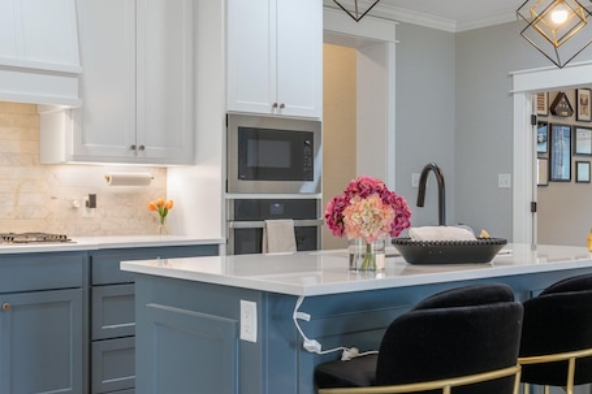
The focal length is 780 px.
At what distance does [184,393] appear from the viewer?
257 cm

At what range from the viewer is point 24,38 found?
13.1ft

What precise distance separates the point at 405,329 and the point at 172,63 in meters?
3.01

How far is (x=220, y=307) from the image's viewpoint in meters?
2.42

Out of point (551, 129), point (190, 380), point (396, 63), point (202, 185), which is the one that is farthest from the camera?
point (551, 129)

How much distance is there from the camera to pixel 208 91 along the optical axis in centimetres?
459

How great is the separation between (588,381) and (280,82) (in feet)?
9.10

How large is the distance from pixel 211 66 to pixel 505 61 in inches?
109

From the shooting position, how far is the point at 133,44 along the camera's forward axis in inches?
175

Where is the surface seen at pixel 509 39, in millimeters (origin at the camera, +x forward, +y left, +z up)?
(6232, -1702, 1256)

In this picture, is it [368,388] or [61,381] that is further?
[61,381]

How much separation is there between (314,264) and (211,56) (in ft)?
7.13

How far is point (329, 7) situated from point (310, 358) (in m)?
3.78

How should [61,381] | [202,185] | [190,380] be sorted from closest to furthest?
[190,380] < [61,381] < [202,185]

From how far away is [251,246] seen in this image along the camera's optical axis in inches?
183

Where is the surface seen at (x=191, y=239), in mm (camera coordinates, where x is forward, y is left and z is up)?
(4381, 584, -241)

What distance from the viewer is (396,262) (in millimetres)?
3053

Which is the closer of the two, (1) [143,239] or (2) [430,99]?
(1) [143,239]

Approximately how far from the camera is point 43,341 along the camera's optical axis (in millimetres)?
3800

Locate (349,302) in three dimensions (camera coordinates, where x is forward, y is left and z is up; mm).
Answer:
(2449, -167, -330)

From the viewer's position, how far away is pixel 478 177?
648 cm

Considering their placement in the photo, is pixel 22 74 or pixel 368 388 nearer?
pixel 368 388

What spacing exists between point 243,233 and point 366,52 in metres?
2.24
